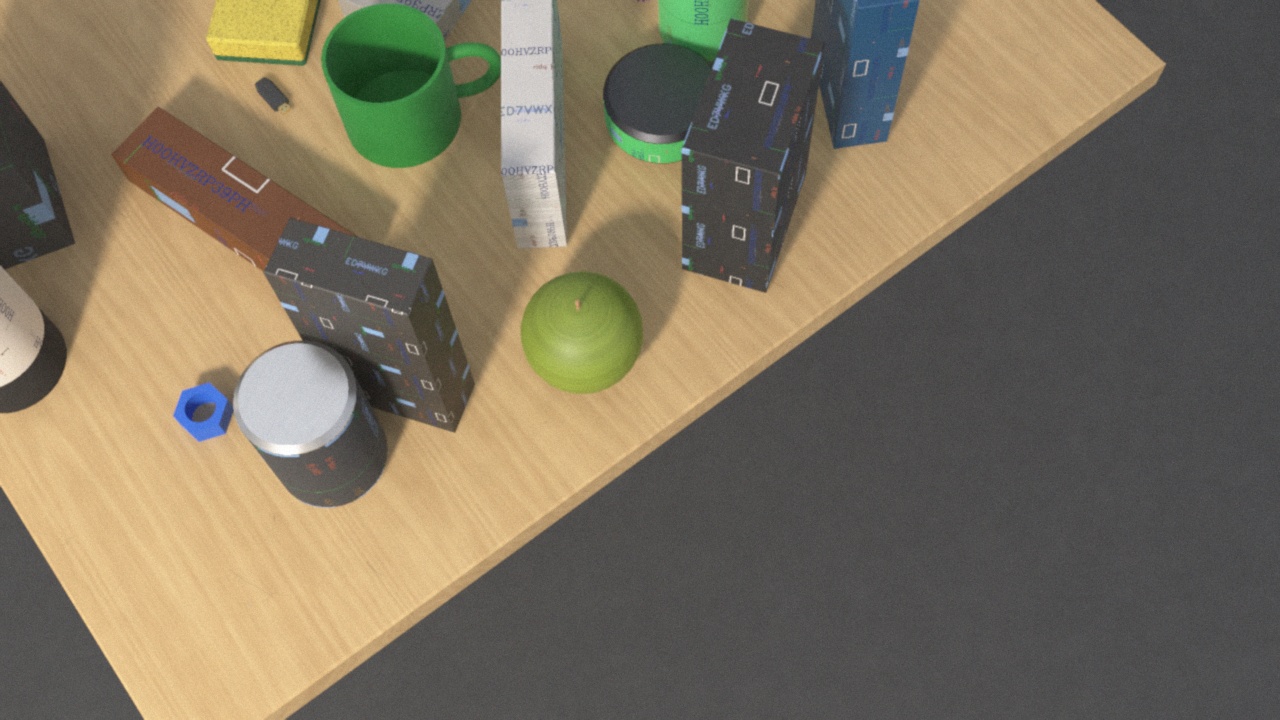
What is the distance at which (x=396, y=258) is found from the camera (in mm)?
830

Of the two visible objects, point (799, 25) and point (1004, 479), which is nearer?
point (799, 25)

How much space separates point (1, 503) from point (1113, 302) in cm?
126.9

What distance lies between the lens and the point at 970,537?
1582 mm

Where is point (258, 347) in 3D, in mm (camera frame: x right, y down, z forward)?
(-262, -9, 1015)

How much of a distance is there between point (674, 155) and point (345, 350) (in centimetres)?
28.8

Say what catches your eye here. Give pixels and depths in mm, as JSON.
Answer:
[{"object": "box", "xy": [862, 65], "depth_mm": 972}, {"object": "can", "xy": [311, 423], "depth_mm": 872}]

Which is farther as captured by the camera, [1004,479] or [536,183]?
[1004,479]

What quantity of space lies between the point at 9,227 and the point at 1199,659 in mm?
1201

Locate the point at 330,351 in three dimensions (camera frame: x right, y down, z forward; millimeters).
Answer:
(-187, -5, 892)

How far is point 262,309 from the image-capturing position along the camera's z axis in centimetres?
102.6

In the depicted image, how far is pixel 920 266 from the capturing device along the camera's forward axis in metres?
1.714

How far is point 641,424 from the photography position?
984mm

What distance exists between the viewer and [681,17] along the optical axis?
105.0 cm

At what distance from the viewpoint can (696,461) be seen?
1.626 m

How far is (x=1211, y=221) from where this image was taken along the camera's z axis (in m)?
1.727

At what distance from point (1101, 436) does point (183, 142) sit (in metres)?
1.043
